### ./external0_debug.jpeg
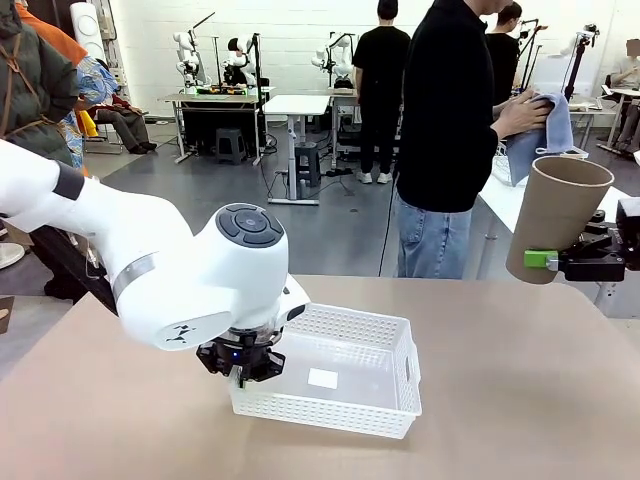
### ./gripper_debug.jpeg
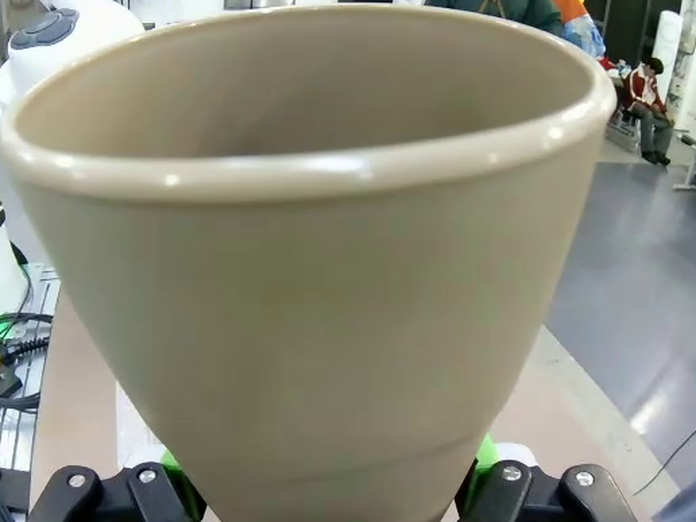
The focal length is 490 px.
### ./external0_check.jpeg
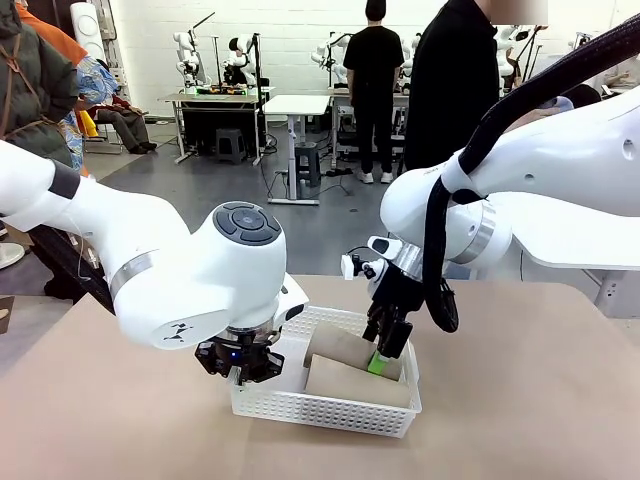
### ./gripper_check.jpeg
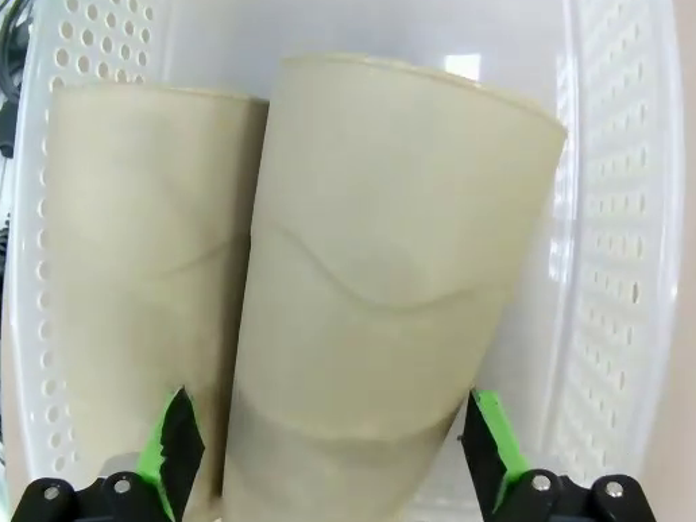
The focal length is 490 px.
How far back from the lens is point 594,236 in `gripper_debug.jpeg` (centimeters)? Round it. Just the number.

275

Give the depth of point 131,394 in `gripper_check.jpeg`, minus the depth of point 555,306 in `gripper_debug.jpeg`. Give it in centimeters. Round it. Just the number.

-199

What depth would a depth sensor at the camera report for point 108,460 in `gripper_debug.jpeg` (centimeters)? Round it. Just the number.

42

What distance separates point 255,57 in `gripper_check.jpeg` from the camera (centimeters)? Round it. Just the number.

23

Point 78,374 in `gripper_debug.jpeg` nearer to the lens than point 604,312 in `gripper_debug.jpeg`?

Yep

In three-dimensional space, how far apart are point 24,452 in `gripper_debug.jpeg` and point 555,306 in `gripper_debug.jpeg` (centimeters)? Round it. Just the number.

212

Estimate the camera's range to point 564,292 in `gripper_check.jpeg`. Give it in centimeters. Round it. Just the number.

19

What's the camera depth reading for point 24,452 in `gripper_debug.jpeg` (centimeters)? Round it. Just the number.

54

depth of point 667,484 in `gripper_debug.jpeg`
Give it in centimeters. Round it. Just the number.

128

